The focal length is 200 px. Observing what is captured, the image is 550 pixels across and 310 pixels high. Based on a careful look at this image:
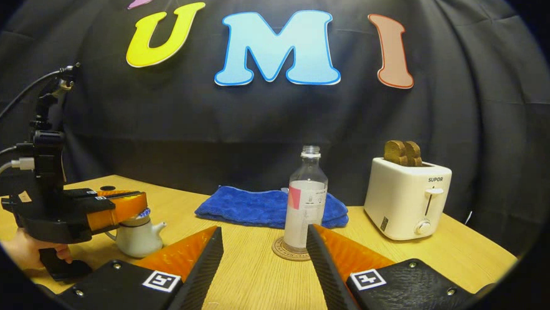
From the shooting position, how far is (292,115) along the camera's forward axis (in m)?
0.515

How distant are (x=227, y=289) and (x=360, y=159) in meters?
0.479

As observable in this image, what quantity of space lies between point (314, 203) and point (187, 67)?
553 mm

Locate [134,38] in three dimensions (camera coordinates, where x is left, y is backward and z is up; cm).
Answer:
(51.6, -47.1, 48.5)

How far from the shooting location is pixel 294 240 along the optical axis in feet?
0.963

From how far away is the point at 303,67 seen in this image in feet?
1.629

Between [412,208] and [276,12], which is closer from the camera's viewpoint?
[412,208]

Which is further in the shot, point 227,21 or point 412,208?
point 227,21

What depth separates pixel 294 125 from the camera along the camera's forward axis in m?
0.518

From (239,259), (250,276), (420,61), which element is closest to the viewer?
(250,276)

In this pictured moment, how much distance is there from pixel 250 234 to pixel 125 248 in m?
0.239

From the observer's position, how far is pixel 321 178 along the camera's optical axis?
0.283 m

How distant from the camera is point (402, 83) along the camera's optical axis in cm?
49.6

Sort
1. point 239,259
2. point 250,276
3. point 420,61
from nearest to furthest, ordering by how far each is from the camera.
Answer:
point 250,276
point 239,259
point 420,61

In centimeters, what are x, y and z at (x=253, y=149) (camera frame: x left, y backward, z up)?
(5.7, -53.5, 1.7)

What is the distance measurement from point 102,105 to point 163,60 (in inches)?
11.54

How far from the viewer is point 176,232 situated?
0.330 m

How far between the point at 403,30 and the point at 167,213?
3.241 ft

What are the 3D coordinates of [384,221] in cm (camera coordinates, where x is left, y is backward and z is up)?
(-22.5, -34.1, -15.5)

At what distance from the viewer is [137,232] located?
20.1 centimetres

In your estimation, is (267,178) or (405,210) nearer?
(405,210)

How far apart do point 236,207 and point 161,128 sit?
1.194 feet

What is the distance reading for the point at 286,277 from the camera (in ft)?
0.787
